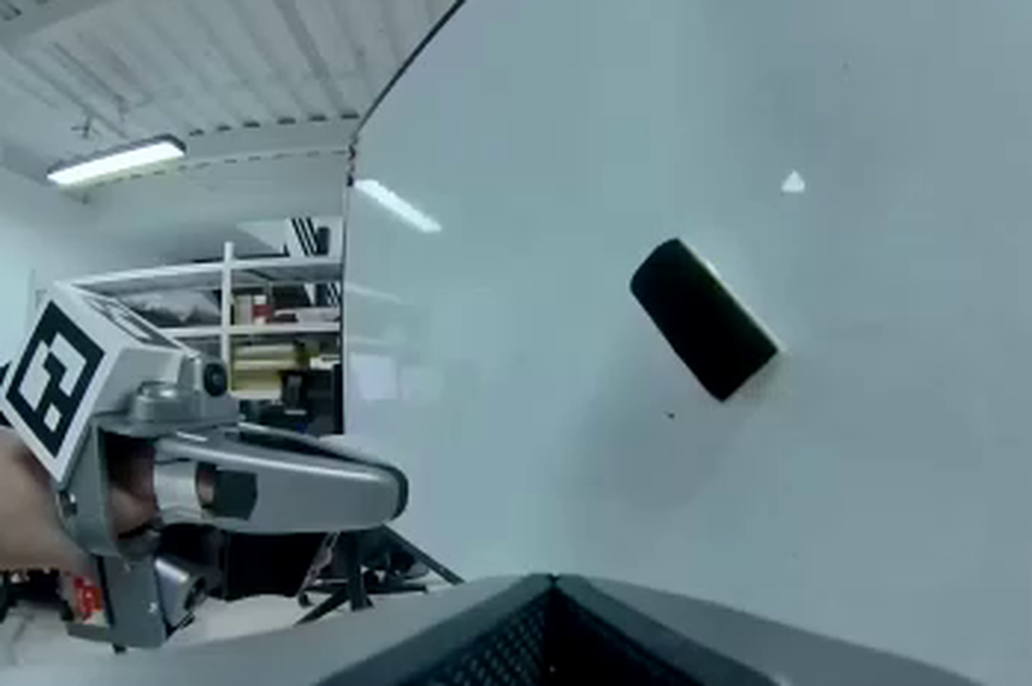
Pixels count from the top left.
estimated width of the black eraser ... 2.4 inches
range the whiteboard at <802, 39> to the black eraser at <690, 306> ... 8.5 inches
